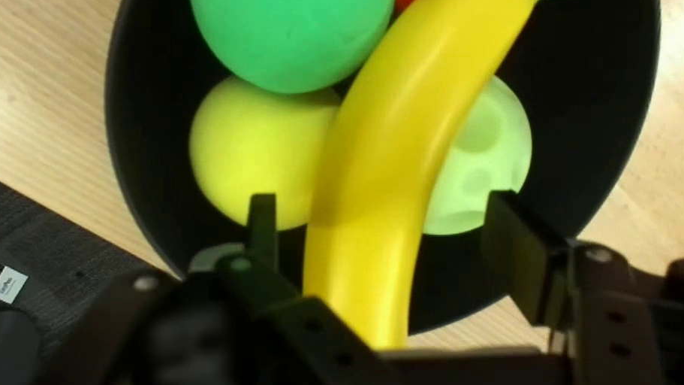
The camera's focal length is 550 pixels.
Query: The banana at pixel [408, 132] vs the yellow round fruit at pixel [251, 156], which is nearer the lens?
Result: The banana.
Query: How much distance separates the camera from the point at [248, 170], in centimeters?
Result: ~17.7 cm.
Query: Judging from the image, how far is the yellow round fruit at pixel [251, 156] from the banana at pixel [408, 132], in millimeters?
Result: ~53 mm.
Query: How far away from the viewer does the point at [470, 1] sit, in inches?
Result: ~6.0 in.
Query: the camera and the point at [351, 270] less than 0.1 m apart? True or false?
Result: False.
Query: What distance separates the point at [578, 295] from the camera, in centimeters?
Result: ~10.3 cm.
